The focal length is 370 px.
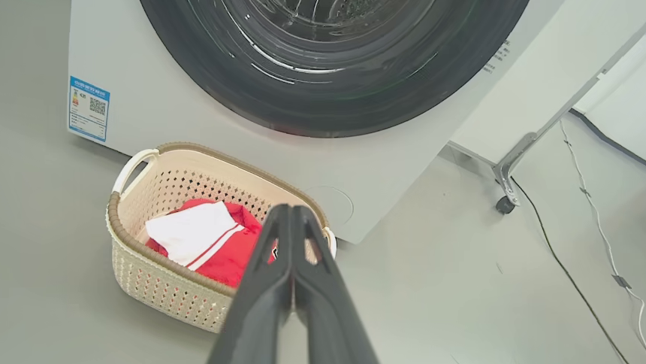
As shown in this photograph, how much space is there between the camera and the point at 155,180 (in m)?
0.501

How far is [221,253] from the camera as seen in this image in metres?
0.495

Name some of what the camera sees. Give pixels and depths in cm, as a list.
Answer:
- basket (159,279): 42.1 cm
- clothes (203,242): 48.7 cm

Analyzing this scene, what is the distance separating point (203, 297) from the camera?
1.412ft

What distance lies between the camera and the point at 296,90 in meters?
0.517

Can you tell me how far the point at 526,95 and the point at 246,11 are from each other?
3.396 feet

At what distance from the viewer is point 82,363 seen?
387 millimetres

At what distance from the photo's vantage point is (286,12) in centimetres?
50.3

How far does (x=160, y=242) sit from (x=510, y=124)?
3.864 feet

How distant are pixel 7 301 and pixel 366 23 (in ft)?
1.839

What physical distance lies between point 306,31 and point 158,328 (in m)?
0.455

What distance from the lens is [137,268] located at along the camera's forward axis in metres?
0.416

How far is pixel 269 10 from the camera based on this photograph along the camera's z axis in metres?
0.493

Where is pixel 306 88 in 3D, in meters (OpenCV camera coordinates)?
(-0.023, -0.132, 0.514)

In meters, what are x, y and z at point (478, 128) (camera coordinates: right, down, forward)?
(0.525, -0.182, 1.287)
